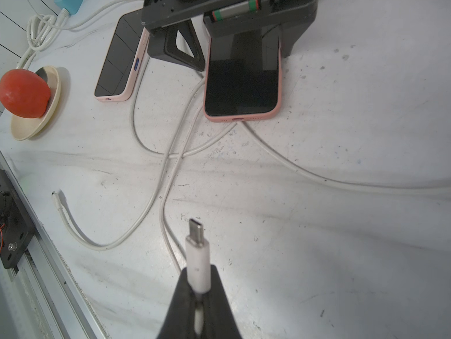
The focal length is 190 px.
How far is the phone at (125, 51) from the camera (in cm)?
30.1
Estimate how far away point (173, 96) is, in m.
0.250
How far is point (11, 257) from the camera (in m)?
0.296
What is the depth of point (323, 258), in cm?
14.5
